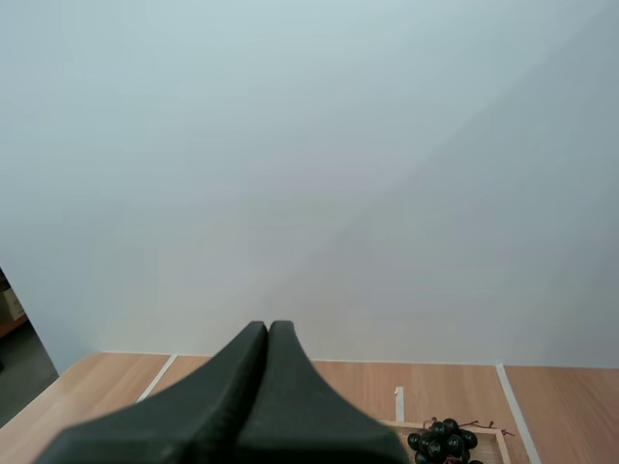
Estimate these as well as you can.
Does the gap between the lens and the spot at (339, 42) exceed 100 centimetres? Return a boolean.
False
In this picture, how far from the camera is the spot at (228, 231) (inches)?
24.5 inches from the camera.
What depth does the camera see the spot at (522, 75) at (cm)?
45.5 centimetres, roughly.
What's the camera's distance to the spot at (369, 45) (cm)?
The camera is 47.0 centimetres from the spot at (369, 45).
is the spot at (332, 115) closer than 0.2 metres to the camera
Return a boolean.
False
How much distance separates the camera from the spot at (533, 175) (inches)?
Close to 19.7 inches.
